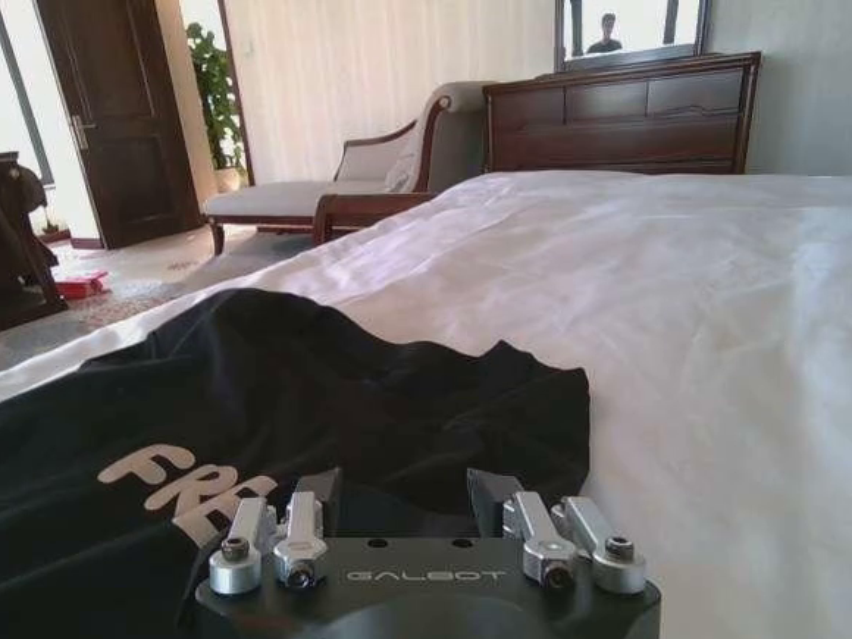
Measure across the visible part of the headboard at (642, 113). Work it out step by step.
True span ≈ 112.7 cm
Edge pixels: (488, 113), (751, 113)
Span in the image = 751 − 488 = 263 px
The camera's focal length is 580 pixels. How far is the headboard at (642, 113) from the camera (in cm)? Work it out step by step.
Distance = focal length × true span / span in the image = 580 × 112.7 / 263 = 248.5 cm
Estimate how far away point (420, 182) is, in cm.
290.9
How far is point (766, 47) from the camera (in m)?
2.566
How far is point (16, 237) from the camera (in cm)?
299.9
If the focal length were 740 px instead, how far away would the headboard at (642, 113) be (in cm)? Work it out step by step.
Distance = focal length × true span / span in the image = 740 × 112.7 / 263 = 317.1 cm
